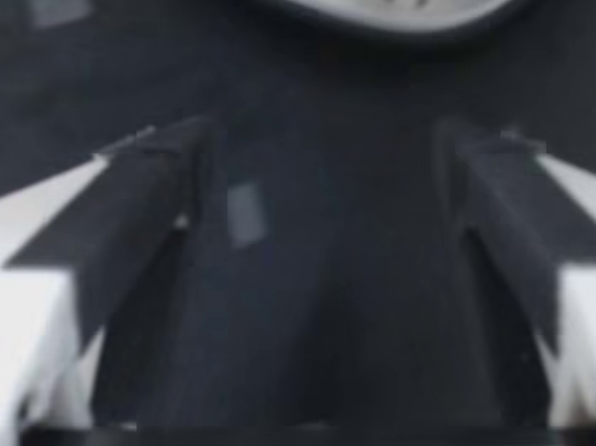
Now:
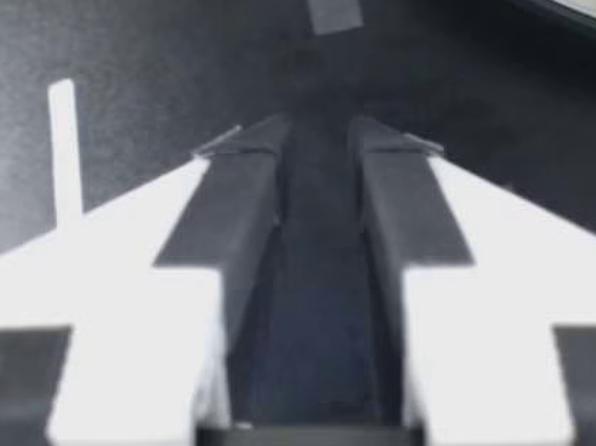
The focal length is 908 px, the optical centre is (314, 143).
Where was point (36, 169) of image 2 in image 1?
out of view
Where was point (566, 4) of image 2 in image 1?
out of view
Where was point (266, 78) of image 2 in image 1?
out of view
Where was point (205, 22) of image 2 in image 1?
out of view
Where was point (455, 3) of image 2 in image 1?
out of view
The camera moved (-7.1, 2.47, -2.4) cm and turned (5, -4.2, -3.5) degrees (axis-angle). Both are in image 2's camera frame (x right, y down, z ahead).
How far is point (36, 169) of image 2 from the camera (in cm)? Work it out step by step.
In image 1: out of view, so can't triangulate
Depth ≈ 33.8 cm
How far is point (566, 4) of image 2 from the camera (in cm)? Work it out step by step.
In image 1: out of view, so can't triangulate
Depth ≈ 30.3 cm
